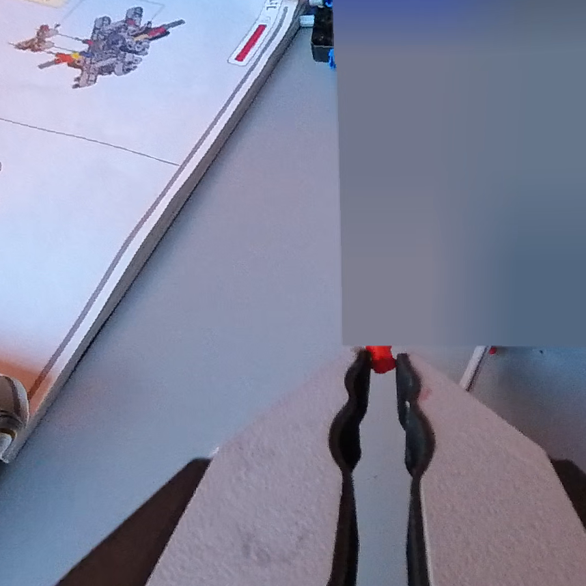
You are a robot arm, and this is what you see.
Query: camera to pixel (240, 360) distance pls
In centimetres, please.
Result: Depth: 20.9 cm.
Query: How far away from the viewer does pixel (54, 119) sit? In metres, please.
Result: That's 0.293 m.
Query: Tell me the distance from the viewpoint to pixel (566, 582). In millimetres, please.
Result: Roughly 62 mm.
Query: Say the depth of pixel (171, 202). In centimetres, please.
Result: It's about 25.3 cm away.
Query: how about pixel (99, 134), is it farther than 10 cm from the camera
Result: Yep.
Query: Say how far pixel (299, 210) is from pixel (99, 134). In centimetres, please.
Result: Roughly 9.7 cm.
